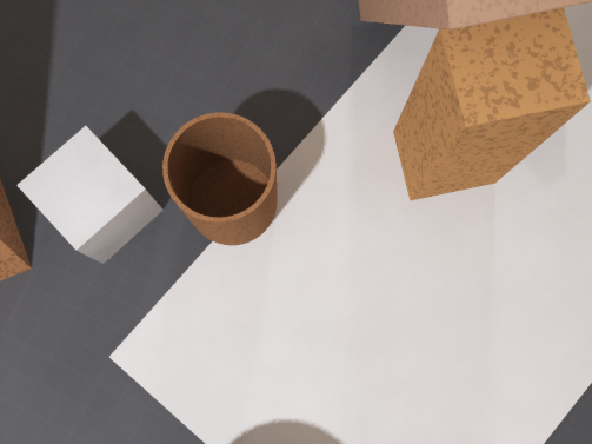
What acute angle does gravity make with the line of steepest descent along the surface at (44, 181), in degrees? 90 deg
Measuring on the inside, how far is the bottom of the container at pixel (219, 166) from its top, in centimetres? 6.5 cm
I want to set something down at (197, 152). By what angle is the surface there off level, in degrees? 89 deg
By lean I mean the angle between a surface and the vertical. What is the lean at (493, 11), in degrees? 59 deg
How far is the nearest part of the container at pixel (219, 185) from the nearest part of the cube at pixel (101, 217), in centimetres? 1.4 cm
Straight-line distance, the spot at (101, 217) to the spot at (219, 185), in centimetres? 7.5 cm
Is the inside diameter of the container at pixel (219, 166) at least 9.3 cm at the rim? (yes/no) no
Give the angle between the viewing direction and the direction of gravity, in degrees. 12 deg
